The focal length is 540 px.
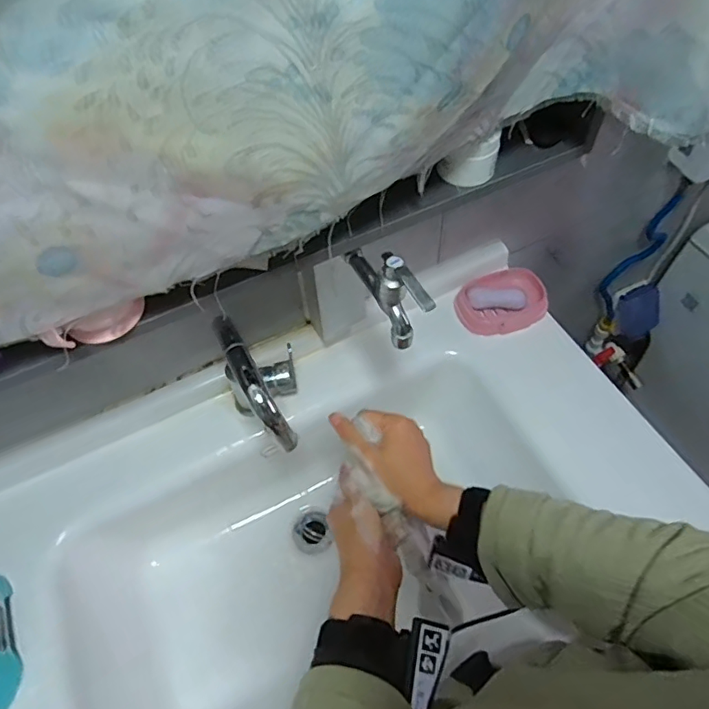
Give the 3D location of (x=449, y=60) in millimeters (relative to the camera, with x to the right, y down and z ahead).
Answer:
(64, -197, 358)

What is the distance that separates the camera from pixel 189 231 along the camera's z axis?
384mm

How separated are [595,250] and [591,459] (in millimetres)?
598

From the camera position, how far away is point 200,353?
747 millimetres

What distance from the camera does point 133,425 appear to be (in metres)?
0.730

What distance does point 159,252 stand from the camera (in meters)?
0.384

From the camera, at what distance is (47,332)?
0.401m

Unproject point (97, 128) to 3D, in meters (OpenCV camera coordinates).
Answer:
(-0.150, -0.132, 0.311)

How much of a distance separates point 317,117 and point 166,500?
581 millimetres

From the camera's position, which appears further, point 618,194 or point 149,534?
point 618,194

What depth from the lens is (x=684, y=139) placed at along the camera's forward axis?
430mm

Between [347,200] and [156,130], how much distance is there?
0.508ft

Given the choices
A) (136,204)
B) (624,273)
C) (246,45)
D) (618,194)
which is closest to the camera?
(246,45)

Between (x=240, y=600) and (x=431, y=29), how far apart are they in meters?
0.726

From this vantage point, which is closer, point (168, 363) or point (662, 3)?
point (662, 3)

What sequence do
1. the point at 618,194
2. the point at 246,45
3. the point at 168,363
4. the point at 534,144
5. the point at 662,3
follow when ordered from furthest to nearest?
the point at 618,194, the point at 168,363, the point at 534,144, the point at 662,3, the point at 246,45

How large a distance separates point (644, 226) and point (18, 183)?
1.103 m

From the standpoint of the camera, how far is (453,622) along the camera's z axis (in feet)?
1.901

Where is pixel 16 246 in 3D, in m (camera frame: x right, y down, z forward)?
(-0.210, -0.067, 0.333)

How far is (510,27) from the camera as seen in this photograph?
1.240ft

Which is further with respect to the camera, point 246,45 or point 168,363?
point 168,363

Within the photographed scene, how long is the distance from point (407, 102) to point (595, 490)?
0.544 meters

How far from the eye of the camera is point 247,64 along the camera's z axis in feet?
1.056
